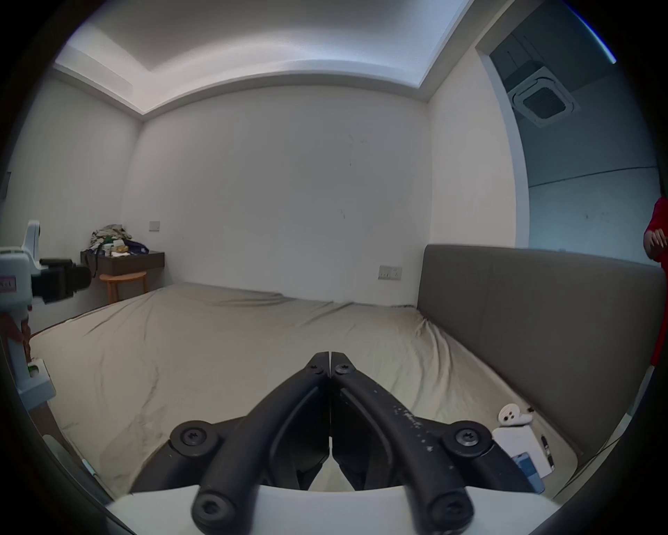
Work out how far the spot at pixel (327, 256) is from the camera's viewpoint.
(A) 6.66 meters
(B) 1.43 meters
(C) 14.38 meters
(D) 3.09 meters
(B) 1.43 meters

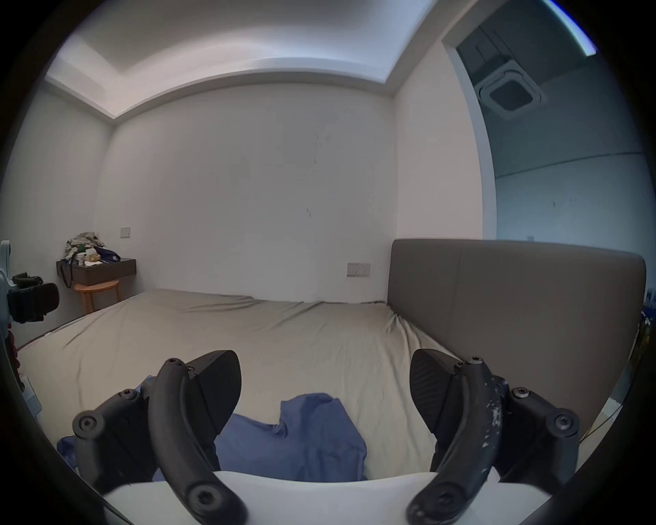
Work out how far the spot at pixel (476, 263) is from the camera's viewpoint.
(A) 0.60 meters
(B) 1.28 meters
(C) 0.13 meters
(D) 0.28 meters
(A) 0.60 meters

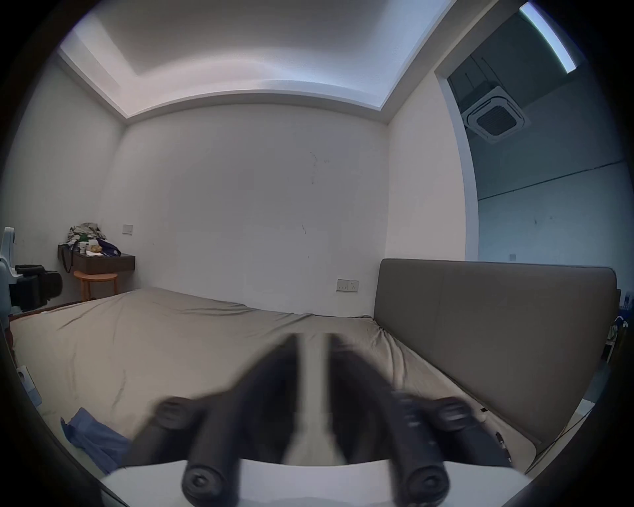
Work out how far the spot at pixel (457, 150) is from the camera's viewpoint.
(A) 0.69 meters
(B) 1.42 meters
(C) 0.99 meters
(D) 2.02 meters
(A) 0.69 meters

